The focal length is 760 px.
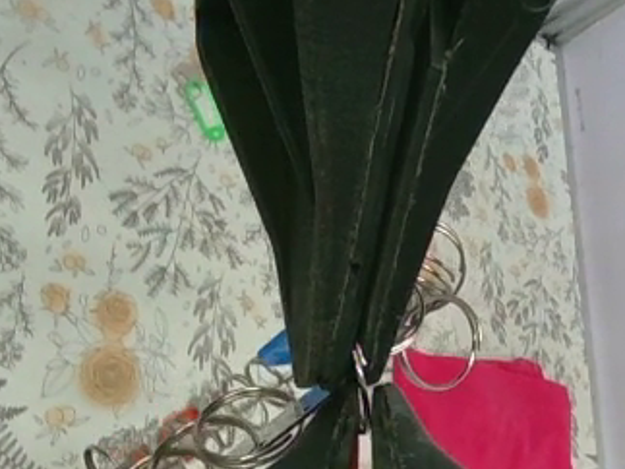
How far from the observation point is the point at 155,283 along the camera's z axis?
1.697 ft

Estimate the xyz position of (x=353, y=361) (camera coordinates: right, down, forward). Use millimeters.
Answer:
(8, 24, 141)

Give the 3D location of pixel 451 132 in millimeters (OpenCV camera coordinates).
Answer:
(22, -16, 122)

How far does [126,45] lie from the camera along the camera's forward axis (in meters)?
0.571

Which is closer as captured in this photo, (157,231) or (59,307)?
(59,307)

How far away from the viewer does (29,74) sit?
20.36 inches

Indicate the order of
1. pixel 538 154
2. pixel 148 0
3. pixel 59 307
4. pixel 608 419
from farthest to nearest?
pixel 538 154 → pixel 608 419 → pixel 148 0 → pixel 59 307

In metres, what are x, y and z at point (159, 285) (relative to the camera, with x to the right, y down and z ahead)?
(-0.102, 0.035, 0.519)

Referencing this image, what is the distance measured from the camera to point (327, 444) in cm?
10.6

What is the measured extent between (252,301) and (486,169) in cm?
34.6

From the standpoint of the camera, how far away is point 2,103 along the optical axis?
499 mm

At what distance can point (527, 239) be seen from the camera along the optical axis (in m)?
0.797

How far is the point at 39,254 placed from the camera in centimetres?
47.9

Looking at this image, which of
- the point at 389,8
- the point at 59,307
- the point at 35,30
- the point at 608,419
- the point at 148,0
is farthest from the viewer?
the point at 608,419

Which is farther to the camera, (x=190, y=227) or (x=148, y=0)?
(x=148, y=0)

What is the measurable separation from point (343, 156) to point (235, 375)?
428 mm

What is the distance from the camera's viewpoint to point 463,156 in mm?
126

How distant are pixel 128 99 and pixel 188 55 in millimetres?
72

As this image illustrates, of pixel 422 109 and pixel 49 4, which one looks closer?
pixel 422 109

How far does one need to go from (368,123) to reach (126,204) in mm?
430

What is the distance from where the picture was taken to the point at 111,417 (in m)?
0.468

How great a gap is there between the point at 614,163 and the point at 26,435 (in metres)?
0.705

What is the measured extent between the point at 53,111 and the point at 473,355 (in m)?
0.373
